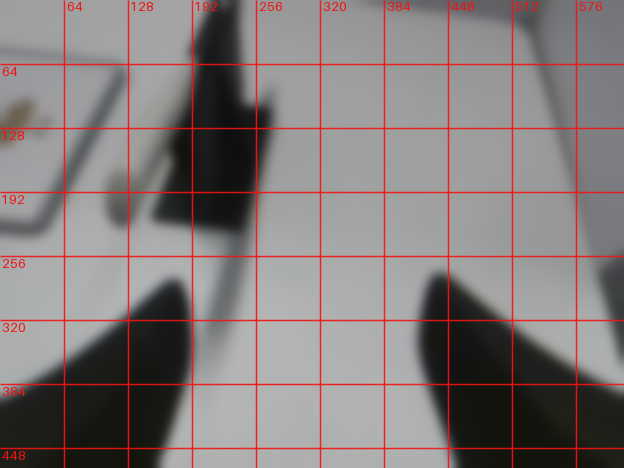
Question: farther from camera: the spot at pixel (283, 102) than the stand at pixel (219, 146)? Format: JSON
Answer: {"value": true}

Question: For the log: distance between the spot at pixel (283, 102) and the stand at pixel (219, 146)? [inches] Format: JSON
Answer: {"value_in": 5}

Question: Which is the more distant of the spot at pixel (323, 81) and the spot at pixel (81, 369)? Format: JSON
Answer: {"value": "spot at pixel (323, 81)"}

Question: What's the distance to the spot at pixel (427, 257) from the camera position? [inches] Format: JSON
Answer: {"value_in": 16}

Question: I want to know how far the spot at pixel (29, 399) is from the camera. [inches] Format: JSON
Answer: {"value_in": 3}

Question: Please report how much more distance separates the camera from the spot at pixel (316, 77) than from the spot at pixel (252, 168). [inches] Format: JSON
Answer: {"value_in": 4}

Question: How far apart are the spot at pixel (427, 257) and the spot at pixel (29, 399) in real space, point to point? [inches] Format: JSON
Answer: {"value_in": 15}

